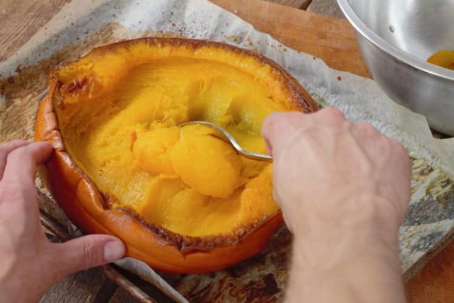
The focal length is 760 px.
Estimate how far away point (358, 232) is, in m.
0.45
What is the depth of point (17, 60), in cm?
77.6
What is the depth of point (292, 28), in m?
0.83
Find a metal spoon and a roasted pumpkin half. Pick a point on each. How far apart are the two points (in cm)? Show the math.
Metal spoon: pixel (232, 142), depth ≈ 62.8 cm
Roasted pumpkin half: pixel (163, 156), depth ≈ 61.3 cm
Offset across the image ≈ 5.7 cm
Depth offset = 62.8 − 61.3 = 1.5 cm
Straight-line distance = √(offset across the image² + depth offset²) = √(5.7² + 1.5²) = 5.9 cm
